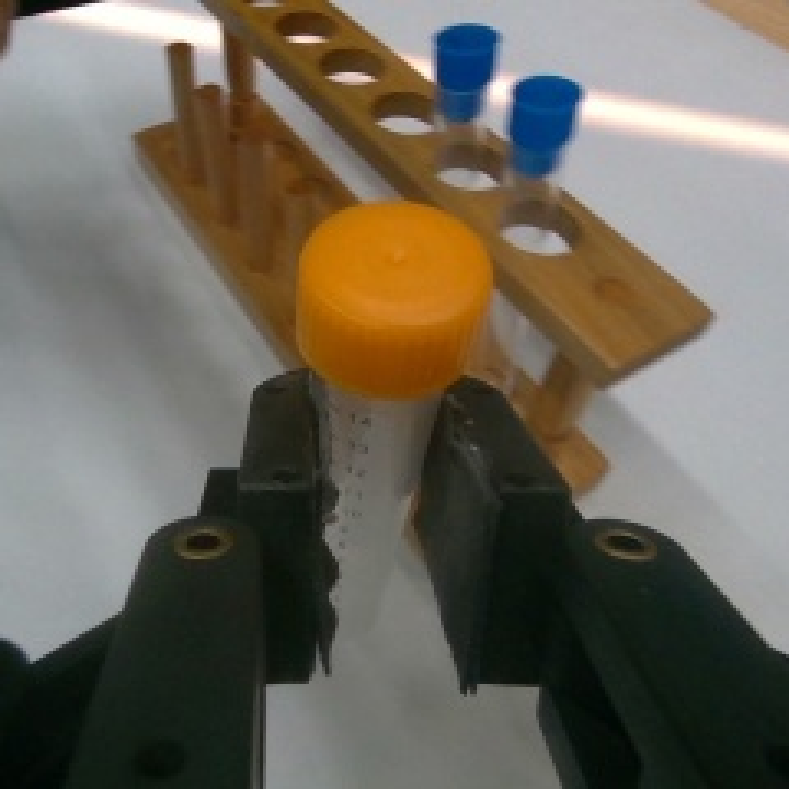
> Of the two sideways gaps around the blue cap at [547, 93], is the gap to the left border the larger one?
Yes.
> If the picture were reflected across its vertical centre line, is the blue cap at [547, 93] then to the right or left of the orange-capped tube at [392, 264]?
Left.
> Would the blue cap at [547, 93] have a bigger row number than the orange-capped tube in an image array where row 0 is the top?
No.
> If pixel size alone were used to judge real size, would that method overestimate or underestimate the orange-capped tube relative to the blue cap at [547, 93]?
Overestimate.
